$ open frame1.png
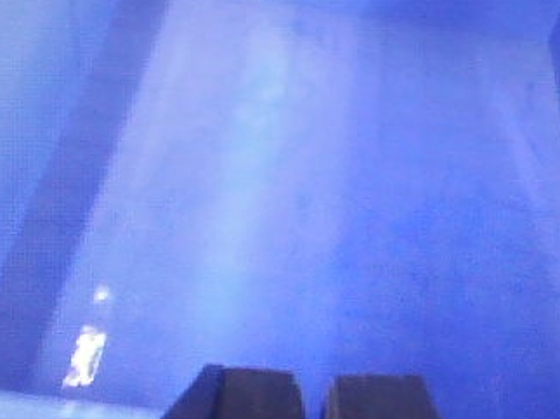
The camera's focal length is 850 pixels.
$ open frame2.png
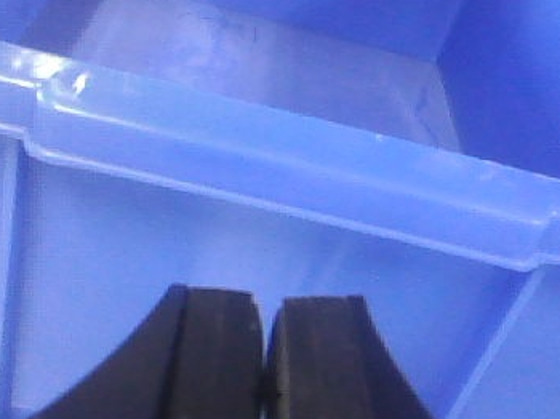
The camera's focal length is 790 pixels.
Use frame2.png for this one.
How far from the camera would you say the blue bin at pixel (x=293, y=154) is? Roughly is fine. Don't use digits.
Seven inches
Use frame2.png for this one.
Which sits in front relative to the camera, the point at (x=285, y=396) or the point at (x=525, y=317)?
The point at (x=285, y=396)
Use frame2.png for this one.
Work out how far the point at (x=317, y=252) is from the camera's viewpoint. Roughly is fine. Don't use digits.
Eight inches
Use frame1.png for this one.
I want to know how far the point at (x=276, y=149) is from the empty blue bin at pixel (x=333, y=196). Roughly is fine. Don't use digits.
Two inches
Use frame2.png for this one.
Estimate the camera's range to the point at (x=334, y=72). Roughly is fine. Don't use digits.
Twenty-three inches
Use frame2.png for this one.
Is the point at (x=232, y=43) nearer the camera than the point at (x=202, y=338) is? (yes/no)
No
